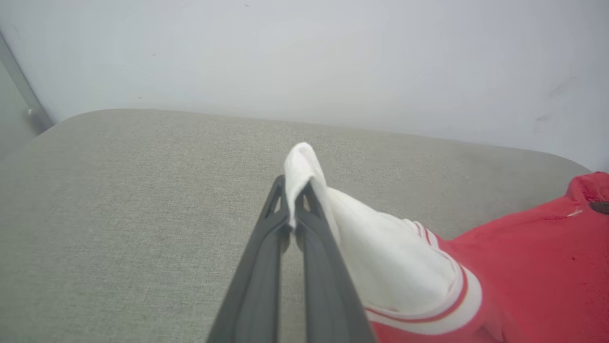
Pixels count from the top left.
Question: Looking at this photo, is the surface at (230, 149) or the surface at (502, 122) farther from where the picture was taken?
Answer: the surface at (502, 122)

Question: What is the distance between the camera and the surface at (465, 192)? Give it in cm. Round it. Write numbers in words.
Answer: thirty-three centimetres

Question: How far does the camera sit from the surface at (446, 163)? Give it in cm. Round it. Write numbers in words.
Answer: thirty-eight centimetres

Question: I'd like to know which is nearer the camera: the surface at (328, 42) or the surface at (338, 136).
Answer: the surface at (338, 136)

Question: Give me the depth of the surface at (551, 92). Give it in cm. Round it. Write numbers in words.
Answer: sixty centimetres

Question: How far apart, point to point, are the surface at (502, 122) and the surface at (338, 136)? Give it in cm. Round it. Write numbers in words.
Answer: fifty-seven centimetres

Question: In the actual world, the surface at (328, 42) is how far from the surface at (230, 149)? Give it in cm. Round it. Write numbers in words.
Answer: thirty-five centimetres

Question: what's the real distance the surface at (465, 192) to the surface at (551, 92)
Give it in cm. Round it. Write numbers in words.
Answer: fifty-seven centimetres

